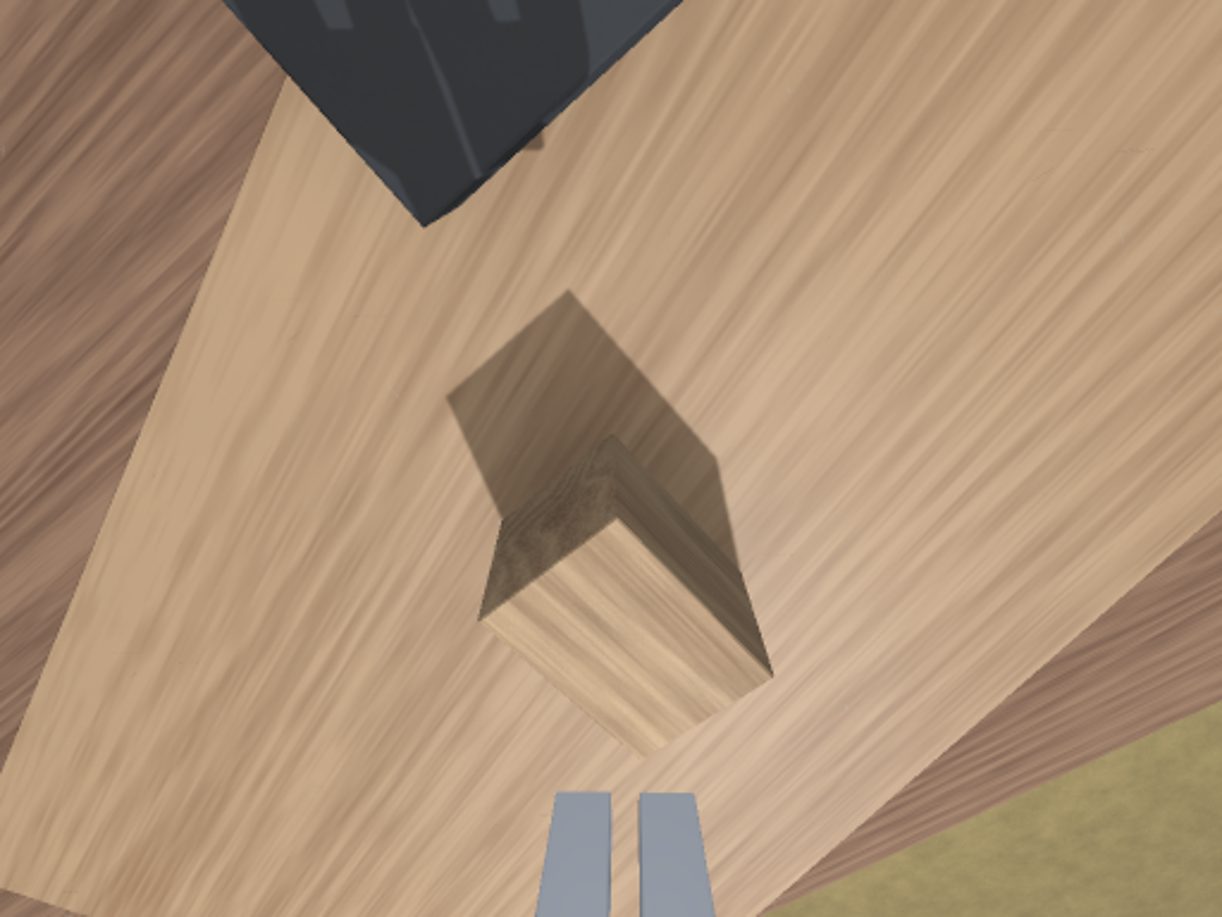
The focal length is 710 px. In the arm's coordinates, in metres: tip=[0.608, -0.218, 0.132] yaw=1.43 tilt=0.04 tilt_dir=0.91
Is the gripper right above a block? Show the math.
Block: pixel (624, 602)
Going straight down, the gripper lands at: (616, 584)
Error right in the picture ≈ 0.002 m
Error up in the picture ≈ -0.006 m
Picture right, in the arm's axes = (cos(yaw), sin(yaw)) = (cos(1.43), sin(1.43)) = (0.140, 0.990)
Picture up, in the arm's axes = (-sin(yaw), cos(yaw)) = (-0.990, 0.140)
Move = error right × picture right + error up × picture up = 0.002 × (0.140, 0.990) + (-0.006) × (-0.990, 0.140) = (0.006, 0.001) m
Goal = tip + move = (0.608, -0.218) + (0.006, 0.001) = (0.614, -0.217) m
Length of the move = √(0.006² + 0.001²) = 0.006 m
Lined up (within 0.02 m)? 0.006 < 0.02, so yes
